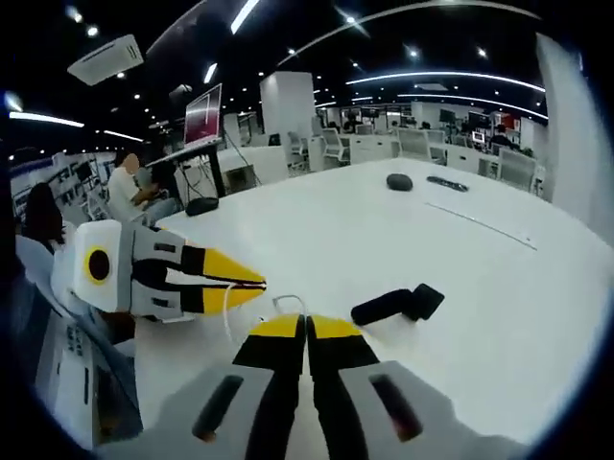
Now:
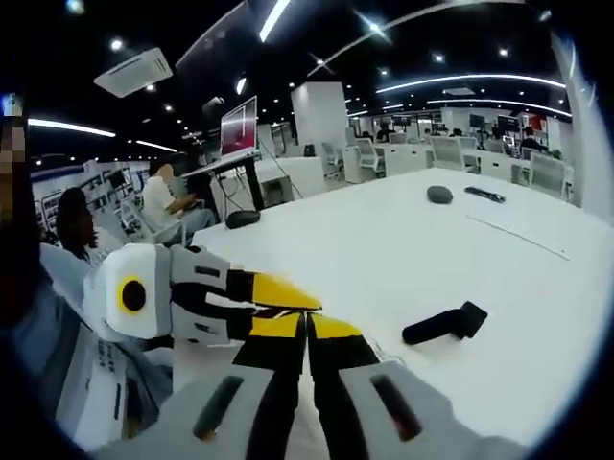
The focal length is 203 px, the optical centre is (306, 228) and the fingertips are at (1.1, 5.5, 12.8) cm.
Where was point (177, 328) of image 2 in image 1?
[136, 304]
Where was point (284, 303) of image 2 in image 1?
[230, 275]
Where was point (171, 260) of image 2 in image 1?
[133, 238]
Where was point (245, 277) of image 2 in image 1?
[197, 252]
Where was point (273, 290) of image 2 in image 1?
[221, 264]
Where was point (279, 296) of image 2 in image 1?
[226, 269]
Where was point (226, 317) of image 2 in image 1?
[180, 290]
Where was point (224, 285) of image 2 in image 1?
[178, 259]
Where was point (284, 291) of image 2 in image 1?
[231, 265]
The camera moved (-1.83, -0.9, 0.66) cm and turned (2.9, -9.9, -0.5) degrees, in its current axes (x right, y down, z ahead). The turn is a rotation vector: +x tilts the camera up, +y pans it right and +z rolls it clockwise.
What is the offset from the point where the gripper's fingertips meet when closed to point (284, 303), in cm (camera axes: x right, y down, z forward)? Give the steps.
Same point in image 1: (230, 275)
Lens distortion: too large to triangulate
Depth ≈ 14.7 cm
Right of the camera ≈ -1.6 cm
Down from the camera ≈ 5.7 cm
From the fingertips = (right, down, depth) - fingertips = (-1.6, 5.7, 14.7) - (1.1, 5.5, 12.8) = (-2.7, 0.2, 1.9) cm
Between the fingers? no
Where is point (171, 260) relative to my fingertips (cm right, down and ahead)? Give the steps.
Same point in image 1: (133, 238)
Lens distortion: too large to triangulate
Depth ≈ 14.6 cm
Right of the camera ≈ -11.6 cm
Down from the camera ≈ 2.7 cm
From the fingertips = (right, down, depth) - fingertips = (-11.6, 2.7, 14.6) - (1.1, 5.5, 12.8) = (-12.7, -2.8, 1.8) cm
Between the fingers? no
